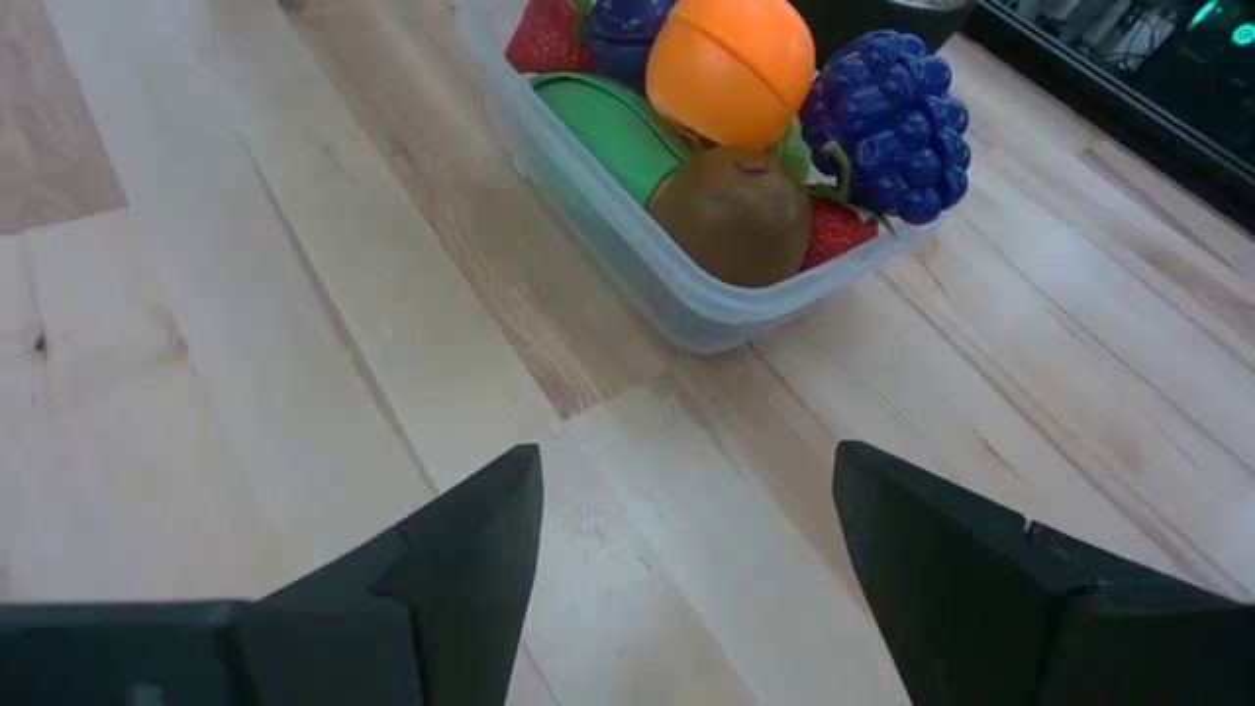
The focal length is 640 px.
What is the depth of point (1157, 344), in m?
0.287
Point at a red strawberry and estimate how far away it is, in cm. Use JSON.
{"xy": [546, 50], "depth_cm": 24.1}
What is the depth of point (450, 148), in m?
0.270
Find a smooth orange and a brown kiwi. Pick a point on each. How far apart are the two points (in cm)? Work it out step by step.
Smooth orange: pixel (730, 69), depth ≈ 18.9 cm
Brown kiwi: pixel (730, 204), depth ≈ 18.4 cm
Gap across the image ≈ 4.1 cm
Depth gap = 18.9 - 18.4 = 0.5 cm
Total distance = √(gap across the image² + depth gap²) = √(4.1² + 0.5²) = 4.1 cm
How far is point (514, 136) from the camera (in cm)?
26.1
